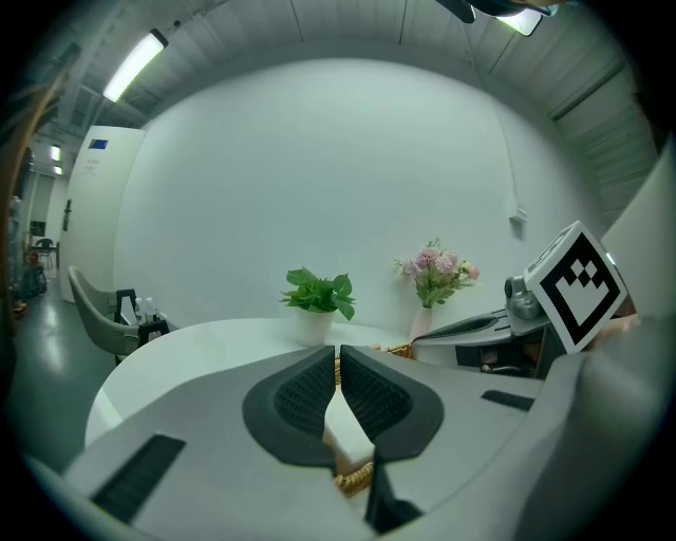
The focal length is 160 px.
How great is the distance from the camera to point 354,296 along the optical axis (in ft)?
1.84

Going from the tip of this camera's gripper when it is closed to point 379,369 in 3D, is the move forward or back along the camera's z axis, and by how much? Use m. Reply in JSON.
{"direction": "back", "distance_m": 0.037}

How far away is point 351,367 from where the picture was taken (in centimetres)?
9.1

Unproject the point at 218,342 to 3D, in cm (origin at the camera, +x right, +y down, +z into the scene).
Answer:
(-26.2, 16.1, 28.6)

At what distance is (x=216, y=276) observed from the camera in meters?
0.61

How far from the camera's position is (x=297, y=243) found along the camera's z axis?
22.44 inches

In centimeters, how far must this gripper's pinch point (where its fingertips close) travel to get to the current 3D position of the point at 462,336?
10.9

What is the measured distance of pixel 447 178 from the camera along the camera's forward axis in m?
0.51

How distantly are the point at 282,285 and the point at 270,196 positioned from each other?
357 millimetres

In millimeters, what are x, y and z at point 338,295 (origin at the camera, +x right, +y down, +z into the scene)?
(3, 62, 384)

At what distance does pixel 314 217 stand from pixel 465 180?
0.64 metres

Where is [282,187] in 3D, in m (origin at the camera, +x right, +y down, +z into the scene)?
(-0.213, -0.322, 0.567)

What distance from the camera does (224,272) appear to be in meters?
0.60

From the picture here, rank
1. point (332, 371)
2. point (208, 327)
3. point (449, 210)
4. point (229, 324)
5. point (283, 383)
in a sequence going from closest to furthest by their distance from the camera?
point (283, 383)
point (332, 371)
point (208, 327)
point (229, 324)
point (449, 210)

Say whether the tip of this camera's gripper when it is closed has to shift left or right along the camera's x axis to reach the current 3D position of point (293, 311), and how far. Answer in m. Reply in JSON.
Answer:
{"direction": "left", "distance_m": 0.110}

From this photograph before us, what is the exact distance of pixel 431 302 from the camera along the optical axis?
0.45 m

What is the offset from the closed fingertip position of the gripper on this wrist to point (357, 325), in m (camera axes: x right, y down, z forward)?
(0.066, 0.151, 0.450)

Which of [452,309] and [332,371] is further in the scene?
[452,309]

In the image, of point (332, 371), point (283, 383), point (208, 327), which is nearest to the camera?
point (283, 383)

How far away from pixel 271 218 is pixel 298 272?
302 millimetres

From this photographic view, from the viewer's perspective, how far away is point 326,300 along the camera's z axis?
363 millimetres

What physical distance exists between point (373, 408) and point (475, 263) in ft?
2.28

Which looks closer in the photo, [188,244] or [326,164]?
[326,164]

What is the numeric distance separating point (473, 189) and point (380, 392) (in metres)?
0.80

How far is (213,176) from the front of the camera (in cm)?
59.8

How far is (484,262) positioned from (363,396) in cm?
72.8
